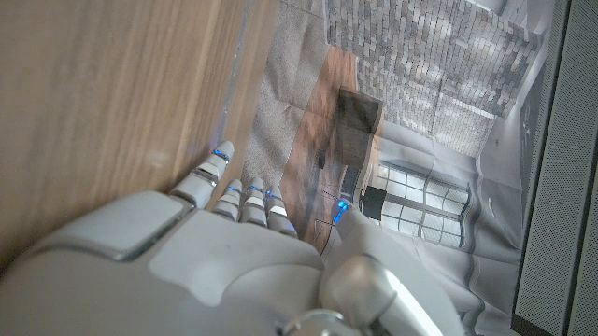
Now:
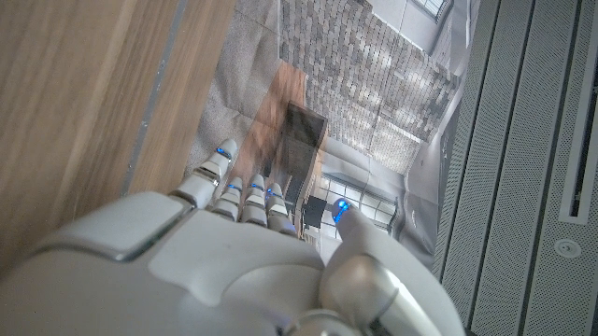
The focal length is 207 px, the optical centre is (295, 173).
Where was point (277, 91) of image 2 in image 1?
[326, 77]
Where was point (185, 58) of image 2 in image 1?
[251, 45]
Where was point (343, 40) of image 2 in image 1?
[394, 14]
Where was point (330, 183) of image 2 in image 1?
[389, 171]
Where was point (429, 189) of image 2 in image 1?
[508, 172]
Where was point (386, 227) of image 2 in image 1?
[456, 217]
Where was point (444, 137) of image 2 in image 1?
[525, 109]
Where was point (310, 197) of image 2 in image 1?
[368, 187]
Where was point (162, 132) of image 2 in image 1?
[233, 122]
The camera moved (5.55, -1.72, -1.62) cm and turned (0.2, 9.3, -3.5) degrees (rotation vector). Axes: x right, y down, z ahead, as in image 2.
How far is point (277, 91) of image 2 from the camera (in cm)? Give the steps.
In image 1: (326, 77)
Lens distortion: small, but non-square pixels can throw off triangulation
Depth by eye: about 55.0 cm
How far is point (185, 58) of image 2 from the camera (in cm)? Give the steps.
In image 1: (251, 45)
Lens distortion: small, but non-square pixels can throw off triangulation
Depth by eye: about 28.0 cm
